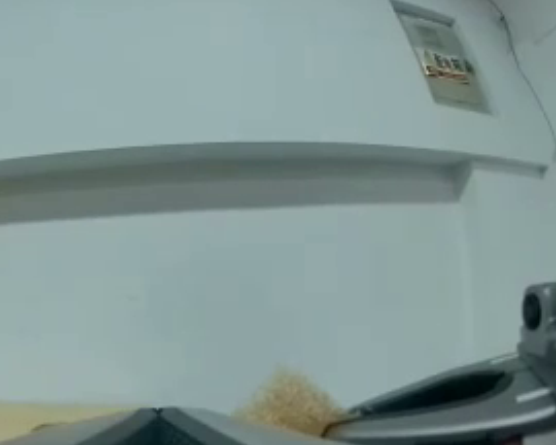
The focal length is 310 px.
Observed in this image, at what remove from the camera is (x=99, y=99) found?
0.732 meters

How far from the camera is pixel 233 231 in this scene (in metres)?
0.942

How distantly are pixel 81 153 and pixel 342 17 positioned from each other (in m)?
1.035

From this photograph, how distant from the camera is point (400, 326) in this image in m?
1.091

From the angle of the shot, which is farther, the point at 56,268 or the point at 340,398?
the point at 340,398

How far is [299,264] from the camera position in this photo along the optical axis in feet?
3.259

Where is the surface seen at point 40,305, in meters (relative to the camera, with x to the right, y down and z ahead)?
(-0.664, 0.245, 0.688)

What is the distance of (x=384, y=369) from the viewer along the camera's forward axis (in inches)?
40.28

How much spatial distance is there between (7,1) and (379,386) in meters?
1.842

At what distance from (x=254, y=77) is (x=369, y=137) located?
0.391m

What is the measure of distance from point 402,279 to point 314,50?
2.636 feet

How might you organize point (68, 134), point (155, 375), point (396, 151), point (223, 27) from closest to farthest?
point (68, 134)
point (155, 375)
point (223, 27)
point (396, 151)

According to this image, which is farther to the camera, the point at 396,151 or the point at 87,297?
the point at 396,151

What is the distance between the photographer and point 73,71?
0.721 metres

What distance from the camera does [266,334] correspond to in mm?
910

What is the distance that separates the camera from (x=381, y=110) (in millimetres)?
1058

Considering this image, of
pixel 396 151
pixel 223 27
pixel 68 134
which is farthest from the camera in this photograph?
pixel 396 151

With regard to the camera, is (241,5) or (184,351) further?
(241,5)

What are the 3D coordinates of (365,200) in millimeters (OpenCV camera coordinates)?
(297, -73, 1128)

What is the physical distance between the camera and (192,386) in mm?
804

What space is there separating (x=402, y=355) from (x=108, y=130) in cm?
116.7

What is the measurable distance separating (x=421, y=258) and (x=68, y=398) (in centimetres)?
125.6

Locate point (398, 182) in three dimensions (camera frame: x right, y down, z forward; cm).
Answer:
(43.9, -14.4, 119.8)
